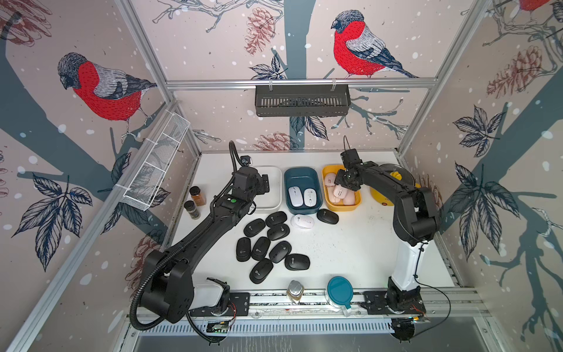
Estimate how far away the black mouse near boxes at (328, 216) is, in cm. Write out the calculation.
Actual size ≈ 10.0 cm
Endpoints: (317, 212), (338, 220)
Size in the image = √((338 − 317)² + (220 − 212)²) = 22 px
Focal length ≈ 210 px
Distance from the camera = focal length × actual size / size in the image = 210 × 10.0 / 22 = 95.5 cm
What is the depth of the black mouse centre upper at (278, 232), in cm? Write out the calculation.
Actual size ≈ 9.5 cm
Endpoints: (267, 232), (289, 232)
Size in the image = 289 − 267 = 22 px
Distance from the camera = focal length × actual size / size in the image = 210 × 9.5 / 22 = 90.7 cm
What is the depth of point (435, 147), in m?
0.947
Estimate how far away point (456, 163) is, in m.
0.830
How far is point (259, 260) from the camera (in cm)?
83.8
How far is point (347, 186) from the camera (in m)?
0.905
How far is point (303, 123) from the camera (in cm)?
114.7
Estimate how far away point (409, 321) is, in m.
0.712
